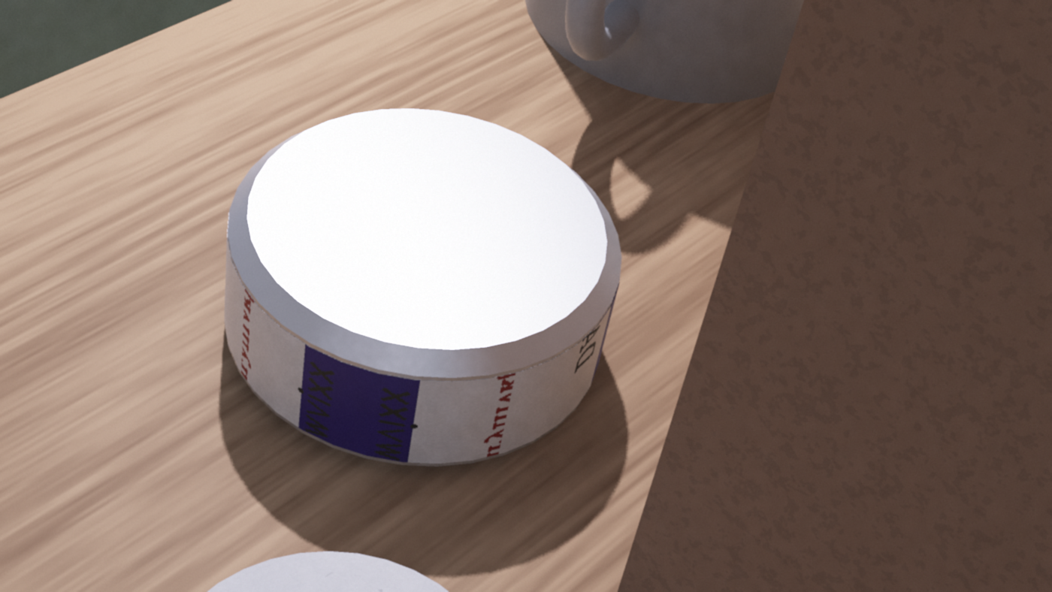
Estimate how far from the lens pixel (x=870, y=407) is.
Answer: Approx. 23.8 centimeters.
So how far away from us is the can at (x=418, y=286) in this picture?
Answer: Approx. 33.3 centimeters.
Along the viewing direction, how far away is pixel (x=571, y=406)?
Answer: Approx. 35.4 centimeters.
How far into the scene is pixel (x=624, y=545), counting from the camera?
Answer: Approx. 33.7 centimeters.
Guess how far pixel (x=738, y=49) is from the lens.
Answer: Approx. 44.4 centimeters.
Quick one: depth of pixel (x=915, y=394)?
Answer: Approx. 23.2 centimeters.
the depth at pixel (x=684, y=583)?
Answer: Approx. 28.6 centimeters.
